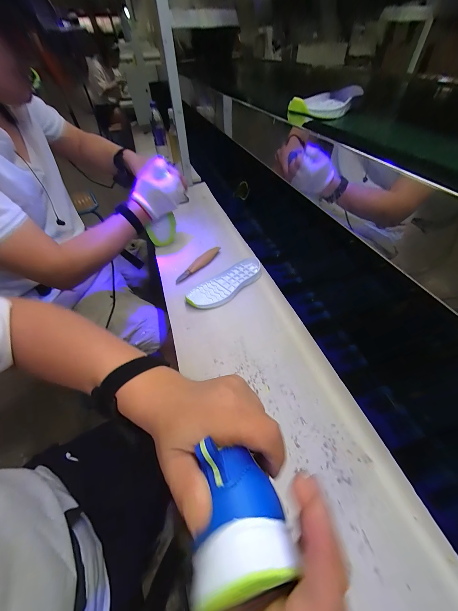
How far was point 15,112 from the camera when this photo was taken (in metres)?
0.52

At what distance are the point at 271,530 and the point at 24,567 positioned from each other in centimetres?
23.1

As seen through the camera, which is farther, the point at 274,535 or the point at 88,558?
the point at 88,558

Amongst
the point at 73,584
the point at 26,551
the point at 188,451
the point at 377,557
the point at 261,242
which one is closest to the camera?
the point at 188,451

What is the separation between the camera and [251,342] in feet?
1.55

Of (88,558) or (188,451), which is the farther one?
(88,558)

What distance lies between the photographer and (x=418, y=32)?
0.97m

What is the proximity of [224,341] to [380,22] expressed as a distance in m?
1.25

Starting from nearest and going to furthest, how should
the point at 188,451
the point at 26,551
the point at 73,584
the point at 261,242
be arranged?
the point at 188,451 → the point at 26,551 → the point at 73,584 → the point at 261,242

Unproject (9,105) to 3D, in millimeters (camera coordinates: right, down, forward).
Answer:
(-448, -409, 487)

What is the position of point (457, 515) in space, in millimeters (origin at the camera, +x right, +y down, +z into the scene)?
(337, 310, 352)

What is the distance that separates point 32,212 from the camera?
21.63 inches

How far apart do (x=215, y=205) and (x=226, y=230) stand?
118mm

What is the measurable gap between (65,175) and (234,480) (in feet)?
3.70

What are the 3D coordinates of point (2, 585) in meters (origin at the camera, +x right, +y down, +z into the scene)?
(-0.177, 0.219, 0.187)

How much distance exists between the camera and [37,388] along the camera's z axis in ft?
3.54

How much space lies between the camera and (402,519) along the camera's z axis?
0.960 feet

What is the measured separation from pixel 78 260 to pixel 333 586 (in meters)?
0.65

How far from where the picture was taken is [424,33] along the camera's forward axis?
0.91 metres

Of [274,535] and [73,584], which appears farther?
[73,584]

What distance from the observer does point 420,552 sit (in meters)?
0.28

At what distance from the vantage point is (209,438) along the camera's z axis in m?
0.17

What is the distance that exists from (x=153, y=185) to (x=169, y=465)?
55.8 centimetres
